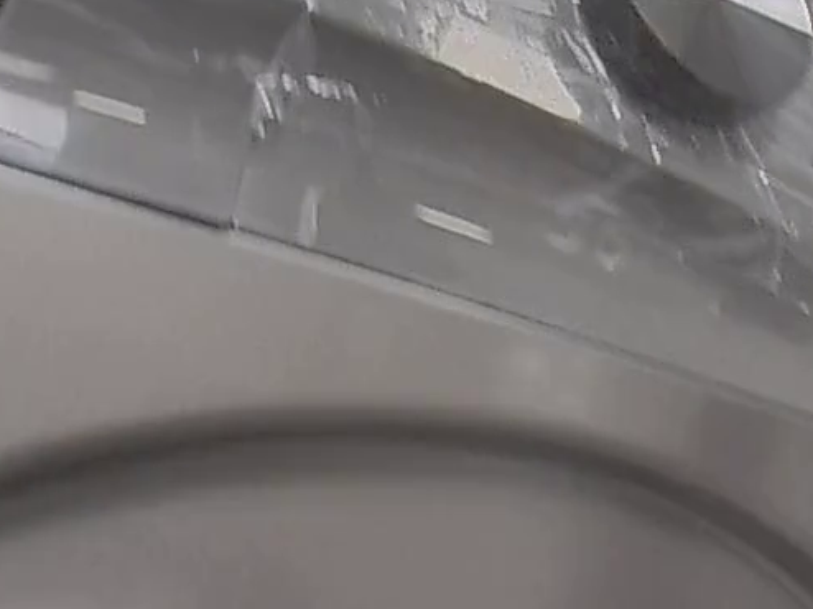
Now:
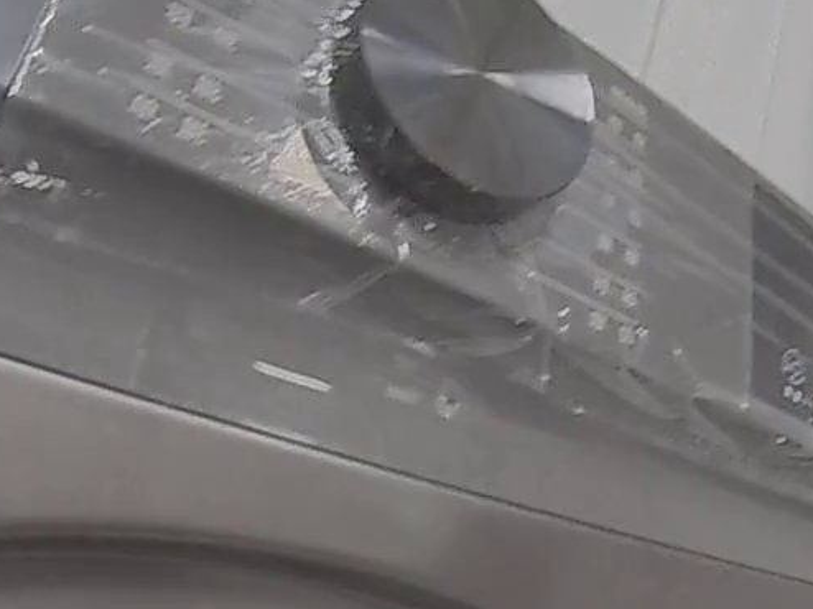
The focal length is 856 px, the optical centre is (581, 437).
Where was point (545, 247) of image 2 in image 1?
[772, 152]
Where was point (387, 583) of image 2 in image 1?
[639, 471]
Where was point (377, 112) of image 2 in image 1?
[629, 24]
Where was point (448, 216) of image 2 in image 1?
[691, 122]
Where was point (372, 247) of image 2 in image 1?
[627, 150]
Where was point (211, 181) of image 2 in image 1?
[487, 88]
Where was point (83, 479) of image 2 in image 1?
[374, 368]
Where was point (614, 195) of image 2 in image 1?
out of view
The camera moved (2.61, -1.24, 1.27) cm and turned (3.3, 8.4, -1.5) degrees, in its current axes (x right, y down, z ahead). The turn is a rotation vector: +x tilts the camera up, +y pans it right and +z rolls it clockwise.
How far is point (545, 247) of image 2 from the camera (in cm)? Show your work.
Match in image 1: (772, 152)
Lens distortion: too large to triangulate
Depth by eye ≈ 19.2 cm
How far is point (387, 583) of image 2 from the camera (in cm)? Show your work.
Match in image 1: (639, 471)
Lens distortion: small
With the camera's turn undone = (639, 471) rotated by (-3.3, -8.4, 1.5) degrees = (512, 521)
Parallax in x = 512 - 387 = 125 px
Pixels from centre = 512 - 581 = -69 px
Depth = (focal length * move right - pixels from centre * move ahead) / parallax = (856 * 2.61 - (-69) * 1.27) / 125 = (2234.16 - (-87.63)) / 125 = 2321.79 / 125 = 18.6 cm
